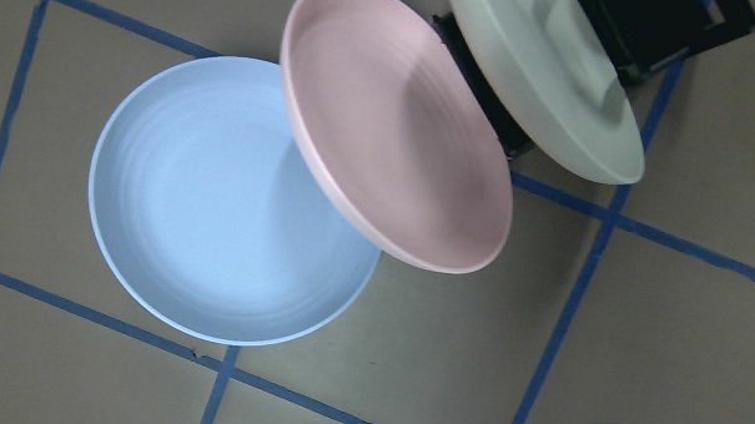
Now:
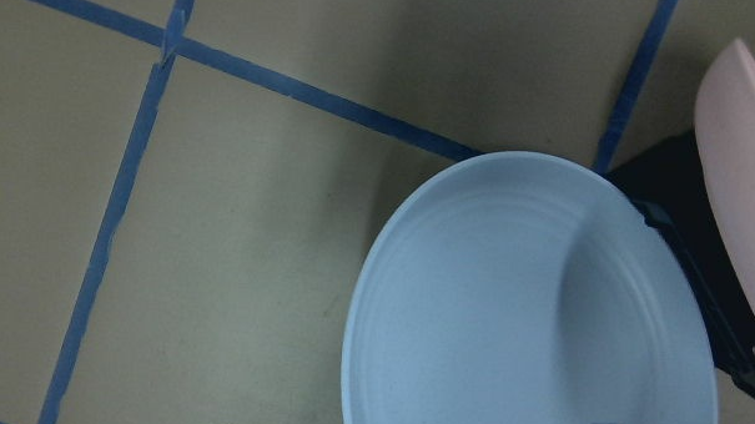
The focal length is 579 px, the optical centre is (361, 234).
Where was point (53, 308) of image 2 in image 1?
out of view
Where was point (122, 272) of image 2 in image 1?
[18, 148]
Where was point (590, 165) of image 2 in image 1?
hidden
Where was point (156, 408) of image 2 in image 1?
[42, 242]
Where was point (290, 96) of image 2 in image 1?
[123, 27]
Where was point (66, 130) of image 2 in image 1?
out of view
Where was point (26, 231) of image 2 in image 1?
out of view
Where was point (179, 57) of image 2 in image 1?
[51, 1]
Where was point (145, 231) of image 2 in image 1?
[31, 119]
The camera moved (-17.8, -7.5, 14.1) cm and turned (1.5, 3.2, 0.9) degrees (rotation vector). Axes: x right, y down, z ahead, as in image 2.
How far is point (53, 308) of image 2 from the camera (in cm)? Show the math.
Same point in image 1: out of view, so can't triangulate
Depth by eye ≈ 32.3 cm
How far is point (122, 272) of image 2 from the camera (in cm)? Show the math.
Same point in image 1: (18, 148)
Lens distortion: small
Corrected for the turn = (18, 148) rotated by (-1.5, -3.2, -0.9) degrees = (-27, 166)
Disparity in x = -27 − 122 = -149 px
Pixels from centre = -27 − 361 = -388 px
Depth = (focal length × move right − pixels from centre × move ahead) ÷ disparity = (579 × (-17.8) − (-388) × 14.1) ÷ (-149) = (-10306.2 − (-5470.8)) ÷ (-149) = -4835.4 ÷ (-149) = 32.5 cm
